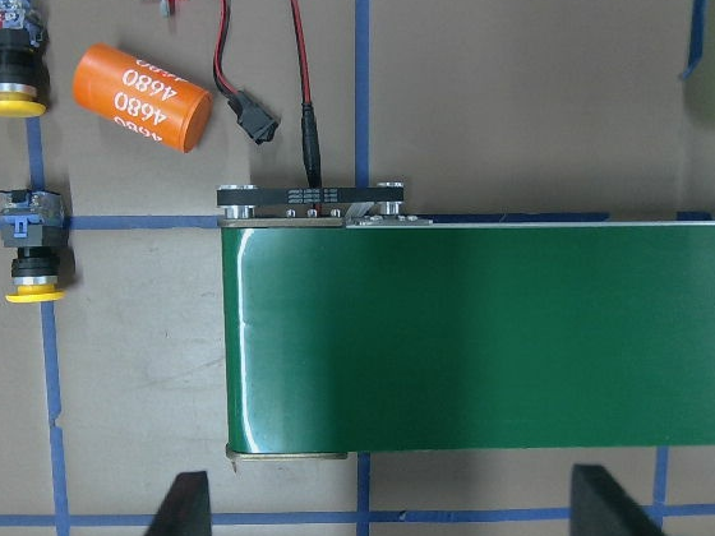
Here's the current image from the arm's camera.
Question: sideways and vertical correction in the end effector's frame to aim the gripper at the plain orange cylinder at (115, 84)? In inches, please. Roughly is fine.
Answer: left by 6 inches, up by 6 inches

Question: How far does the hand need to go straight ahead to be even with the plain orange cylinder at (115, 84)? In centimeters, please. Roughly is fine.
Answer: roughly 24 centimeters

